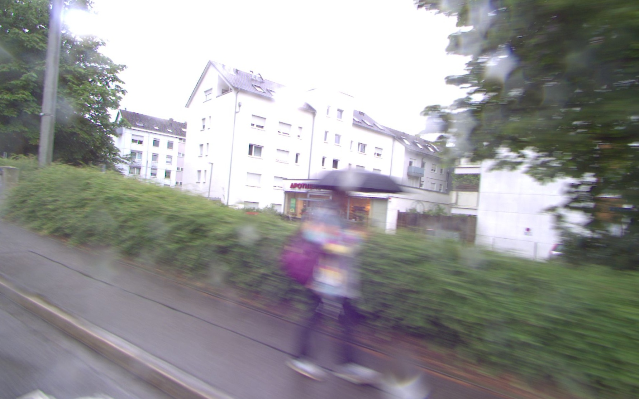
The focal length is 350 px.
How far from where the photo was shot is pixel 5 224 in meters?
7.46

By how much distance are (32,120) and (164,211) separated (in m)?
20.2

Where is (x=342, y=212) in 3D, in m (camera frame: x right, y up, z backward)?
(0.19, -0.10, -2.87)

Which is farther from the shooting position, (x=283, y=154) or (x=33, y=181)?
(x=283, y=154)

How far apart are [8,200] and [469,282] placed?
32.8 ft

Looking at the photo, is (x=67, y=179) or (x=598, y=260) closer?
(x=598, y=260)

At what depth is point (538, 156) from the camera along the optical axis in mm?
7854

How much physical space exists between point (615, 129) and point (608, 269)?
136 inches

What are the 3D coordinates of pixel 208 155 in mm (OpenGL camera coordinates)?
(-12155, 4628, -38296)

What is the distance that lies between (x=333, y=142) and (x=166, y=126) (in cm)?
4397

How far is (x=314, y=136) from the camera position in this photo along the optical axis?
40934mm

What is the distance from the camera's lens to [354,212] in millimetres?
2907

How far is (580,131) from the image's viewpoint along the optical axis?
4.46 meters

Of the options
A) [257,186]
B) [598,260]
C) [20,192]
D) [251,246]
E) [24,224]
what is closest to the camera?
[251,246]

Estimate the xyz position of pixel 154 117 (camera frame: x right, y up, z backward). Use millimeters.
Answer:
(-33625, 16135, -71603)

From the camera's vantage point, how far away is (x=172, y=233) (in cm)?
533

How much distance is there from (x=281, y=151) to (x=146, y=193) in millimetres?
33164

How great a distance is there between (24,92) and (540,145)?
21751mm

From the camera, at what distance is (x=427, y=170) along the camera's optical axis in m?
53.4

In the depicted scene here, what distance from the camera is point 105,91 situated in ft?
67.7

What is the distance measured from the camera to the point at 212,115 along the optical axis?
125 ft

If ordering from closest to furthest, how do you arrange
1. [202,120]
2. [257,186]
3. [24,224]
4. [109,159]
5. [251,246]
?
[251,246], [24,224], [109,159], [257,186], [202,120]

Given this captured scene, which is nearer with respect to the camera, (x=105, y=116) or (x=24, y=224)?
(x=24, y=224)
